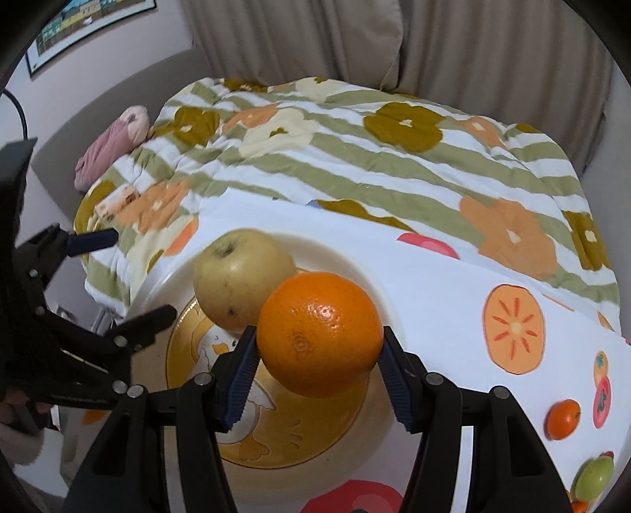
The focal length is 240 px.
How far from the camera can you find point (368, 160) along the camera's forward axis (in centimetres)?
56.5

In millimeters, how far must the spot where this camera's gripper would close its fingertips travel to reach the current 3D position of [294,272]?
45

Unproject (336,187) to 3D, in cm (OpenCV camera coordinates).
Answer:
(4.9, -19.1, 54.1)

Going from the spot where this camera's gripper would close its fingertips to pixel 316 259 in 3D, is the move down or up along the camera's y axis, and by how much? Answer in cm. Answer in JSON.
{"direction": "up", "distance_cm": 4.5}

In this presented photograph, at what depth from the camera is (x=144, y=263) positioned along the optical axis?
47.8 centimetres

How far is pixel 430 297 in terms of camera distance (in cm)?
18.0

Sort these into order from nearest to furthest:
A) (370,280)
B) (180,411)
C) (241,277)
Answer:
(180,411) → (241,277) → (370,280)

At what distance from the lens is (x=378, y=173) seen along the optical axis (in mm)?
545

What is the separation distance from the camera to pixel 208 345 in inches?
6.71

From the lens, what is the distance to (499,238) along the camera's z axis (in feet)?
1.301

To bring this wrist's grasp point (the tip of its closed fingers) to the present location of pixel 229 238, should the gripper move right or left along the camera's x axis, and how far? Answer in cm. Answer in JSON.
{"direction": "left", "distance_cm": 5.7}

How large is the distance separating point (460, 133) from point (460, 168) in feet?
0.404

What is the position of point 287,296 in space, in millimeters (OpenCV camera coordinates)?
(-12, 12, 105)

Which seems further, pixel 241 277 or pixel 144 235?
pixel 144 235

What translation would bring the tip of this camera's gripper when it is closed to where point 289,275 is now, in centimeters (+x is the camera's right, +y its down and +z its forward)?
(-1.8, -3.3, 2.0)

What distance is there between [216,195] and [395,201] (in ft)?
1.453

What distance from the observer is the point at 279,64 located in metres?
0.910

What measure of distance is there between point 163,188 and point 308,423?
2.532ft

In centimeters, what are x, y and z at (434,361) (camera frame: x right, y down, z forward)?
(8.7, 6.7, 15.3)

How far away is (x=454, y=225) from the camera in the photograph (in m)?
0.420

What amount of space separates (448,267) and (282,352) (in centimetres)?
16.9

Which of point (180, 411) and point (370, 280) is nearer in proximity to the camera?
point (180, 411)

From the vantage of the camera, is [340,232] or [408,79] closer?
[340,232]

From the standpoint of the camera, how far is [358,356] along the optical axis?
9.4 cm

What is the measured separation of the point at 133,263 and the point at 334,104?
33.33 inches

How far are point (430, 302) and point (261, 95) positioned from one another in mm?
1165

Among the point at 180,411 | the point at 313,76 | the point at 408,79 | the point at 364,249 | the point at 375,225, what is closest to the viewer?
the point at 180,411
